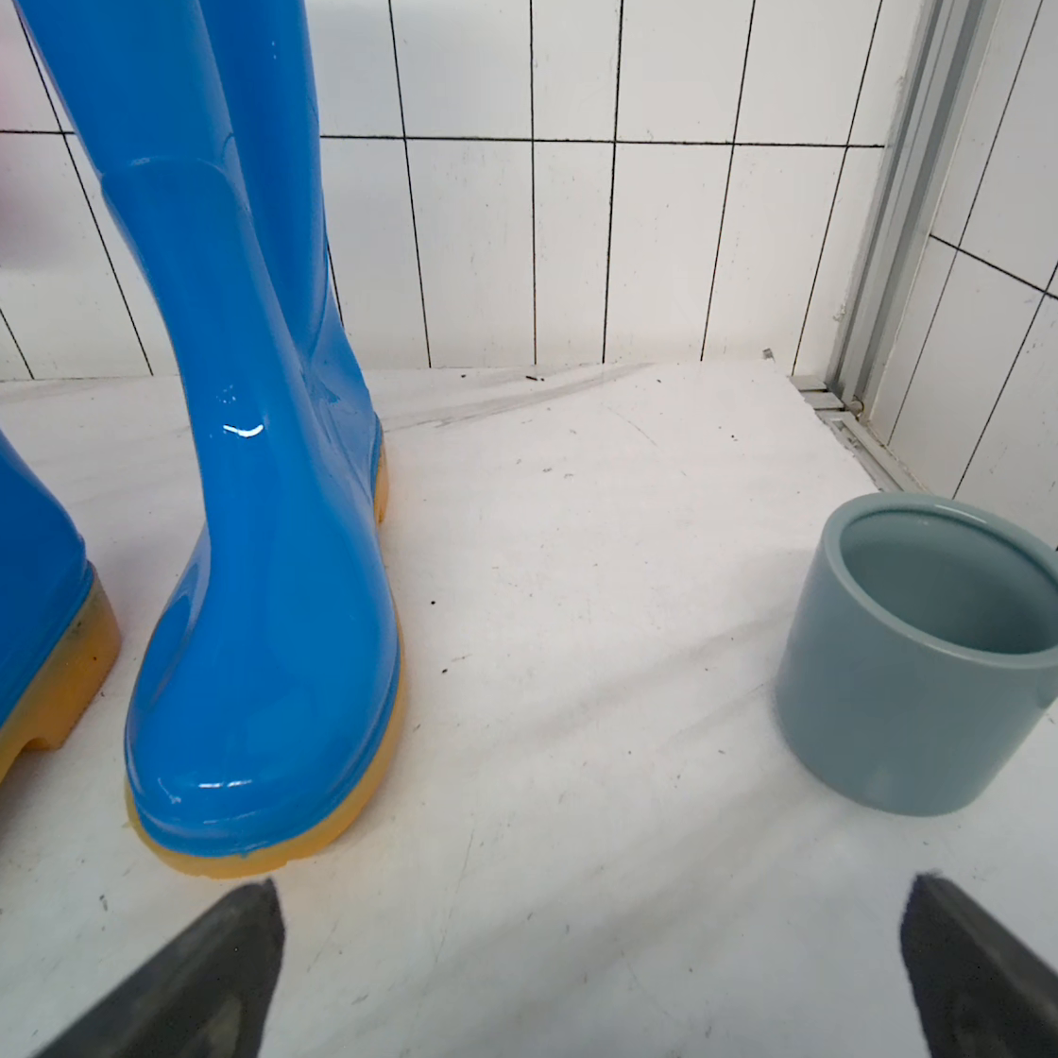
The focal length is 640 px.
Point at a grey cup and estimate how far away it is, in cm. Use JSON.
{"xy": [948, 655], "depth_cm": 16.8}
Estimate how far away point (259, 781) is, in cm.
17.2
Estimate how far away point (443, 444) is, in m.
0.385
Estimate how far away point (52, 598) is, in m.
0.219
